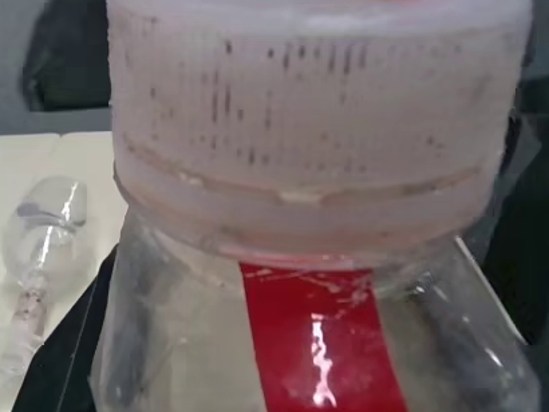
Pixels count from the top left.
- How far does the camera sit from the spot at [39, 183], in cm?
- 38.5 centimeters
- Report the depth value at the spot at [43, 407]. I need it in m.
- 0.060 meters
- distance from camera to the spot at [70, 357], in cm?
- 6.5 centimeters
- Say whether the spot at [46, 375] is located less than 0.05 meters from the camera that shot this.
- Nope
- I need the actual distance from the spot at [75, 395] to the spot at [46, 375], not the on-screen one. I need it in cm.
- 0.5 centimeters
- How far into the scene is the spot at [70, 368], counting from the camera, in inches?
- 2.5 inches
